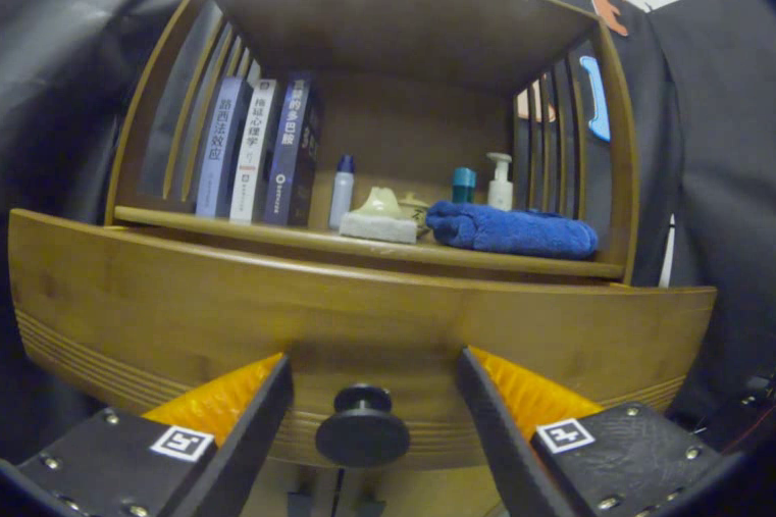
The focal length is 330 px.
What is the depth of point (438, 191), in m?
0.63
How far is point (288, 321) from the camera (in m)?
0.15
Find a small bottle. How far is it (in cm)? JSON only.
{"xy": [345, 177], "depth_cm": 52.6}
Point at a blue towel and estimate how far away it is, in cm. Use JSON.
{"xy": [471, 226], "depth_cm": 32.8}
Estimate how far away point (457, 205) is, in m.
0.39
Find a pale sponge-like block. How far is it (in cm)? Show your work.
Pixel: (362, 226)
Endpoints: (341, 222), (416, 232)
Apparent size = √((416 - 341)² + (232 - 222)²) = 76 px
True size ≈ 6.8 cm
Distance from the camera = focal length · true size / apparent size = 330 · 6.8 / 76 = 29.5 cm
